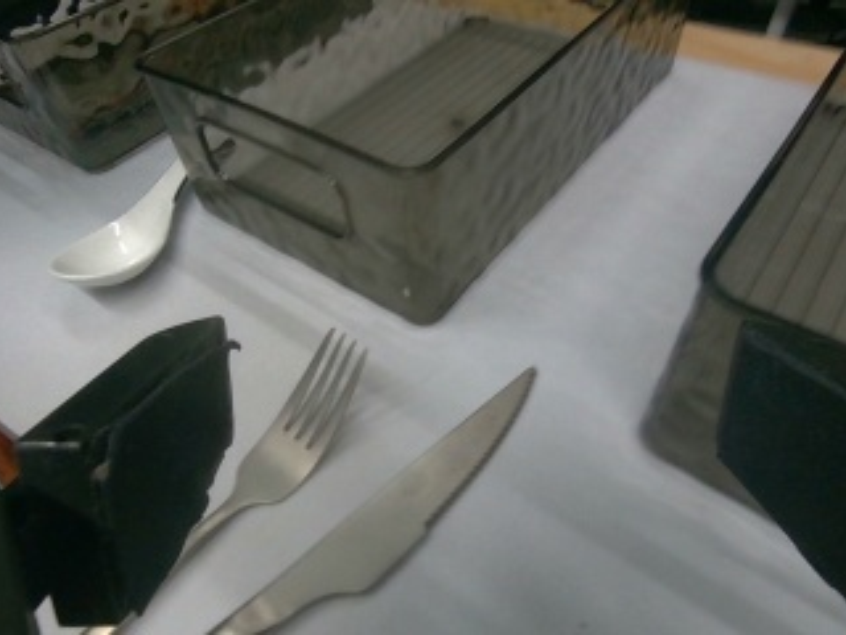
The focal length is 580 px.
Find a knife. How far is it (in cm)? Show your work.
Pixel: (368, 543)
Edges: (371, 500), (411, 549)
Span in pixels = √((411 - 371)² + (549 - 500)²) = 63 px
True span ≈ 2.0 cm
Distance = focal length · true span / span in pixels = 580 · 2.0 / 63 = 18.4 cm
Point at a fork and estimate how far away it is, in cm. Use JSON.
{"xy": [278, 464], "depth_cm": 19.5}
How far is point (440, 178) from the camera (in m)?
0.183
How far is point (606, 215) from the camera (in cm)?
26.8
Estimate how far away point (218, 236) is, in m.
0.277
